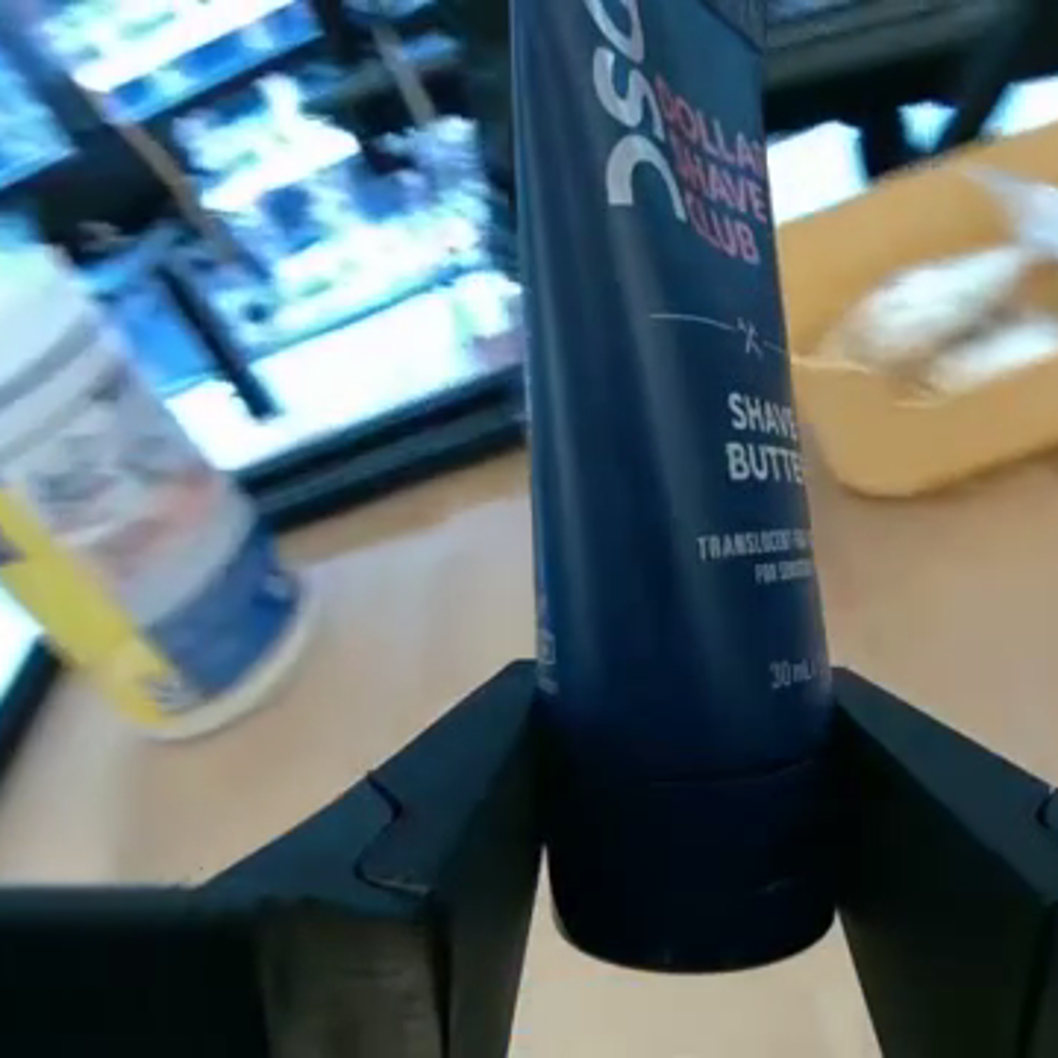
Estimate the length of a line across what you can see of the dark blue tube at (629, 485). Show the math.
Real size: about 2.6 cm
Edge pixels: (533, 489), (801, 479)
Size in the image = sqrt((801 - 533)^2 + (489 - 479)^2) = 268 px
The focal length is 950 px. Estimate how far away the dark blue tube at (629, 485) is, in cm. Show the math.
Distance from the camera = focal length * real size / size in the image = 950 * 2.6 / 268 = 9.2 cm
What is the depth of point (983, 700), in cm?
31.2
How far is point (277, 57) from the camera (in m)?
2.851
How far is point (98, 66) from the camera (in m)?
2.843
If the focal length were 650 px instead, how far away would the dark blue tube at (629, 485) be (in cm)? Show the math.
Distance from the camera = focal length * real size / size in the image = 650 * 2.6 / 268 = 6.3 cm
